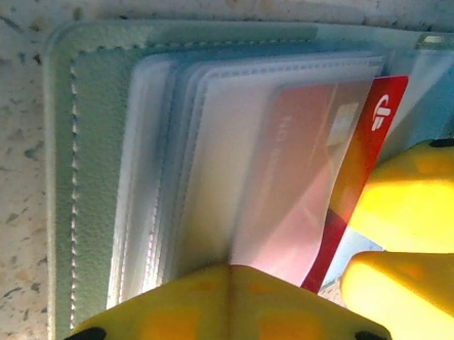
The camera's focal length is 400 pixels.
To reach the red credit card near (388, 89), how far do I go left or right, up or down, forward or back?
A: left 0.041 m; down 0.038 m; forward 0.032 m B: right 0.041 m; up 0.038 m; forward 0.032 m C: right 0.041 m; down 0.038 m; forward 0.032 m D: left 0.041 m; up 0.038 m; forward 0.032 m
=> B
